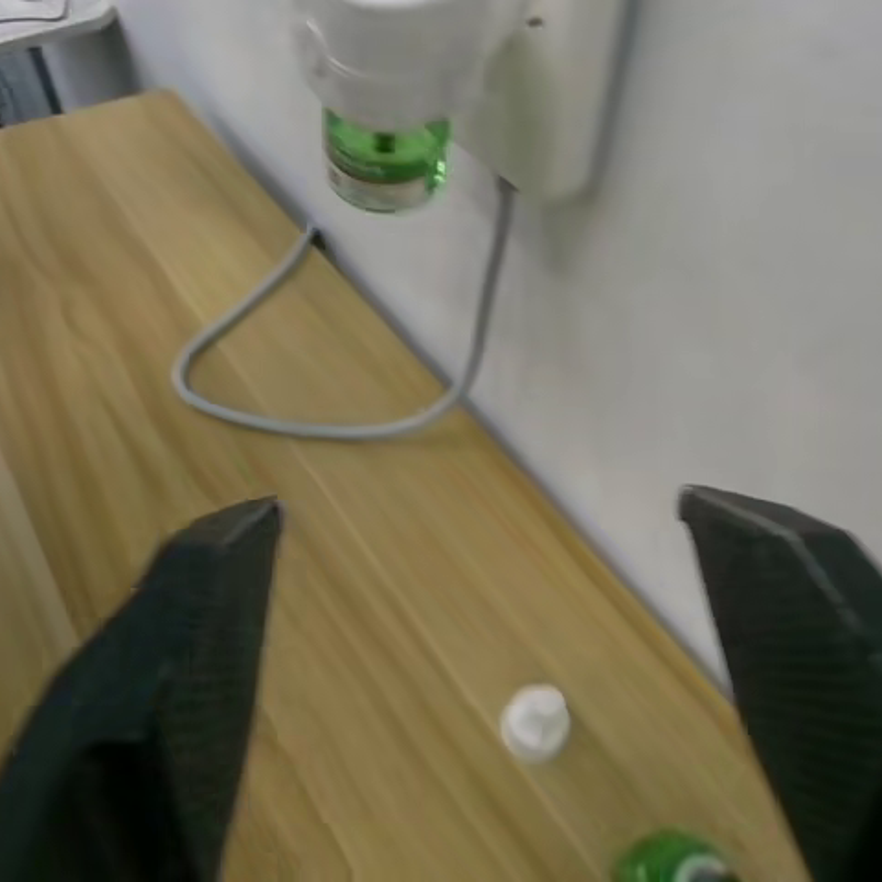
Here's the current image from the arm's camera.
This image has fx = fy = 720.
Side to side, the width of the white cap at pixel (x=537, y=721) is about 2.9 cm.
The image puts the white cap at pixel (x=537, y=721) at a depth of 30.4 cm.
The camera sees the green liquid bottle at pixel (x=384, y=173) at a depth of 23.7 cm.
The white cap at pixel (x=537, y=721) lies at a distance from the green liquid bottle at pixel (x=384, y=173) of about 22.7 cm.
